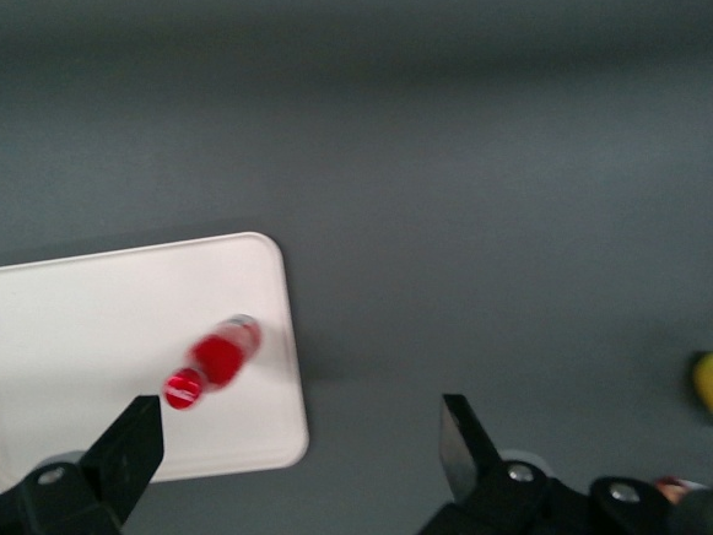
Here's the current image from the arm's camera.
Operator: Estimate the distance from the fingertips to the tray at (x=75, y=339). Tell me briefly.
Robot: My estimate: 44.4 cm.
